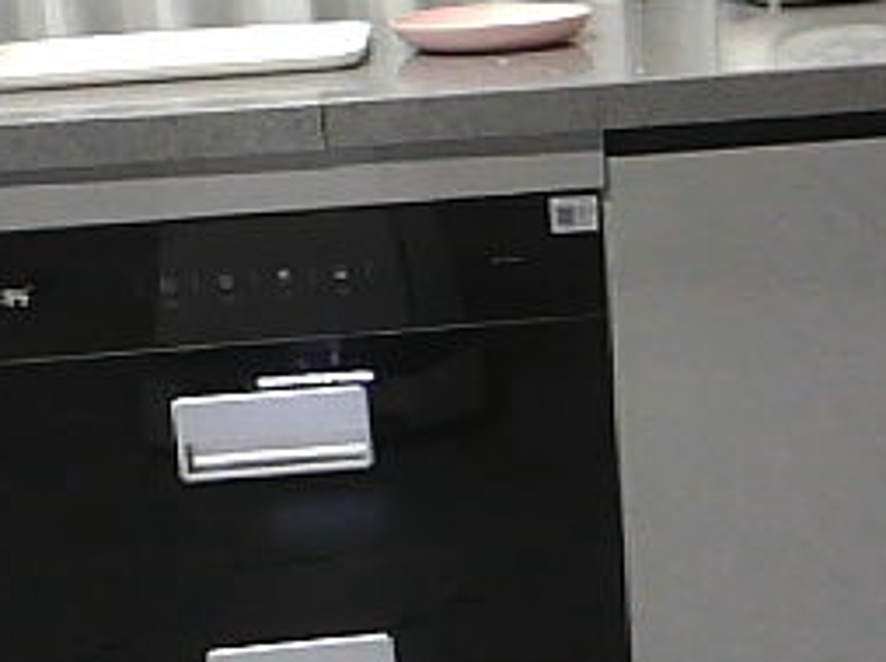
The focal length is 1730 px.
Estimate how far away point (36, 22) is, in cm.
200.5
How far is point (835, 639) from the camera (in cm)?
161.2
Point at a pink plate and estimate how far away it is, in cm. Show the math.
Position in the image: (511, 26)
Opposite edges: (392, 27), (580, 27)
Span in the image = 580 - 392 = 188 px
Real span: about 18.4 cm
Distance from the camera = focal length * real span / span in the image = 1730 * 18.4 / 188 = 169.3 cm
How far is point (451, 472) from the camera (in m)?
1.526
